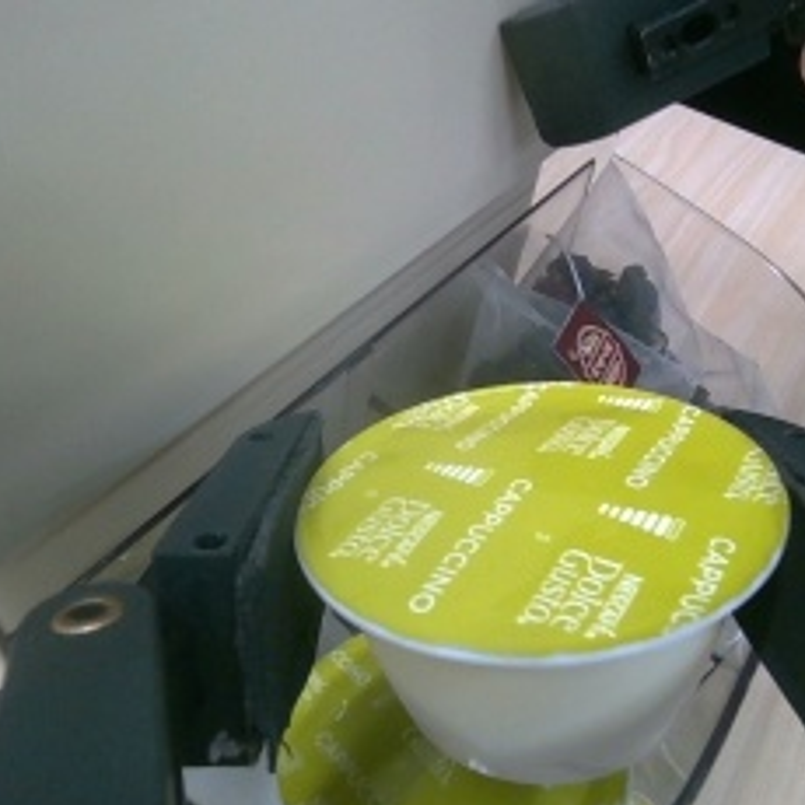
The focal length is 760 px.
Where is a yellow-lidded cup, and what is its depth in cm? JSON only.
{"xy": [544, 523], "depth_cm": 7.6}
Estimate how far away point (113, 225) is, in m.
0.082
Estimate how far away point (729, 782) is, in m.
0.206
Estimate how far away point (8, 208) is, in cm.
7.1
